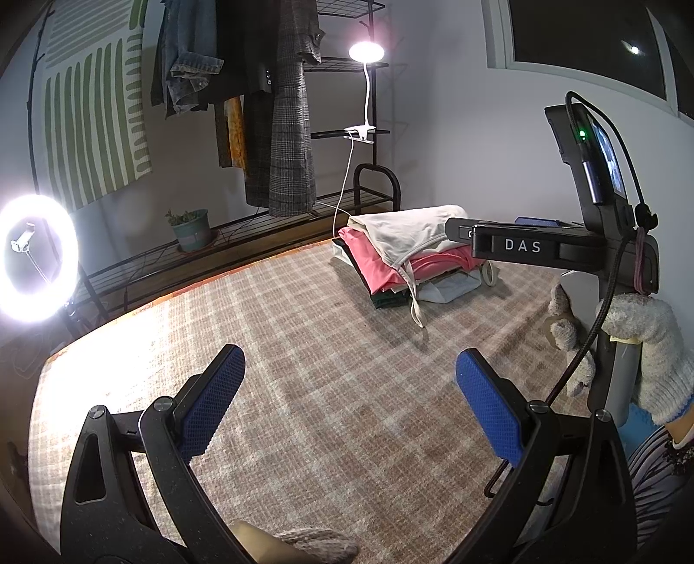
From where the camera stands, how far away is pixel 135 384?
10.98 inches

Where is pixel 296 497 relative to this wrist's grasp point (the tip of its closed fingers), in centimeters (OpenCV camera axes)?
(-4.9, 17.5, 5.3)

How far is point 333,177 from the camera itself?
1.65 metres

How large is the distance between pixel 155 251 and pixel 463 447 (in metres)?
1.15

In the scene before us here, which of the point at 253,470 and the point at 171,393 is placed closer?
the point at 253,470

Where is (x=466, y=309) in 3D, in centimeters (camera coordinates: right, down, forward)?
(19.2, 5.6, 40.4)

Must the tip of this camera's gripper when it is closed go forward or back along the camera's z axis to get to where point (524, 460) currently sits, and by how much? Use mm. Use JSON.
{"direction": "back", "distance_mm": 87}

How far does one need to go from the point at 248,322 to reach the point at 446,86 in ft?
4.30

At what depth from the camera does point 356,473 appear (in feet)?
0.68

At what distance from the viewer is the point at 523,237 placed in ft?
0.41

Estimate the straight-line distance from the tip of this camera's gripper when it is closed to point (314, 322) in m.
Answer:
0.27

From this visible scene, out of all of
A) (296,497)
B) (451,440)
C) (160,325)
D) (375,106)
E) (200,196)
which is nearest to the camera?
(296,497)

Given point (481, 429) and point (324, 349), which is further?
point (324, 349)

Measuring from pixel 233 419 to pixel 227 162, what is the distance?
0.85m

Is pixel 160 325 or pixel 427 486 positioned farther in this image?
pixel 160 325

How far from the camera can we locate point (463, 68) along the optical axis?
861 millimetres

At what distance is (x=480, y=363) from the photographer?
90mm

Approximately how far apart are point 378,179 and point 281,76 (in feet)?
3.75

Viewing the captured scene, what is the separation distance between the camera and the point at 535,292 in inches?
16.89

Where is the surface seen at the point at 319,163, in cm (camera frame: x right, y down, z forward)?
(-18.4, -69.6, 155.7)

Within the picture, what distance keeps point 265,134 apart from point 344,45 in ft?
3.28

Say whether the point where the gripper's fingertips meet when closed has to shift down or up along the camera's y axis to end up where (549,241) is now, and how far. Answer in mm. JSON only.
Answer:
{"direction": "up", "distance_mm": 53}

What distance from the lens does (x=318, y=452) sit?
0.747ft

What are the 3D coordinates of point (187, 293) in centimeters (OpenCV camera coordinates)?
(-32.9, 3.7, 47.3)

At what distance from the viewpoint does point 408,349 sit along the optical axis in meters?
0.34

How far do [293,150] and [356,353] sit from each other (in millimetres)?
587

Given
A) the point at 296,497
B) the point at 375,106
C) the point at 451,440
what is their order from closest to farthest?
the point at 296,497, the point at 451,440, the point at 375,106
